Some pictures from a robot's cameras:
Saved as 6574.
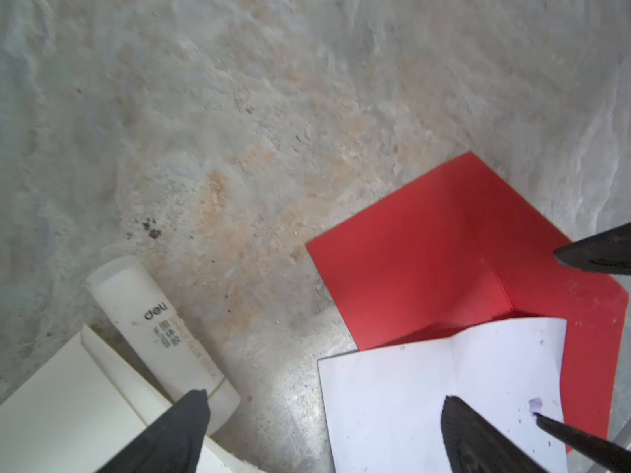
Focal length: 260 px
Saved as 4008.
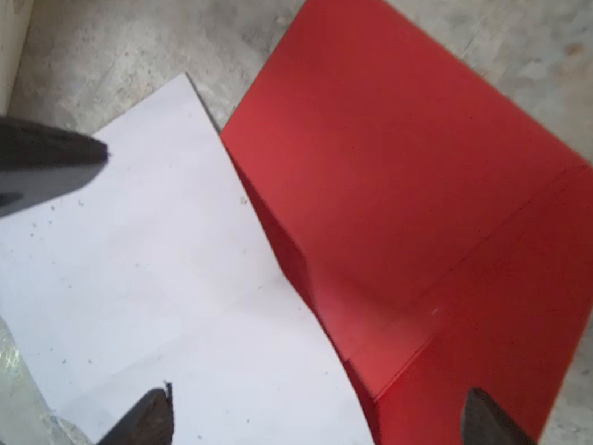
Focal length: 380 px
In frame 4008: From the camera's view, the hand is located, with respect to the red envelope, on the left.
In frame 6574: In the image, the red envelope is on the right.
